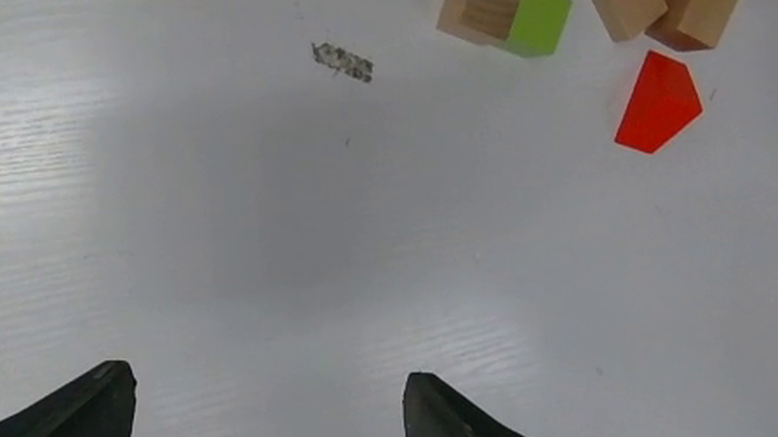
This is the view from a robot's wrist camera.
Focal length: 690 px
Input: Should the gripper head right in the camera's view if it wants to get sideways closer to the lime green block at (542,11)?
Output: Yes.
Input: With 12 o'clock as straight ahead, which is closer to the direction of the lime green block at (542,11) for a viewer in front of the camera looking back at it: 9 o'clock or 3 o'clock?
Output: 9 o'clock.
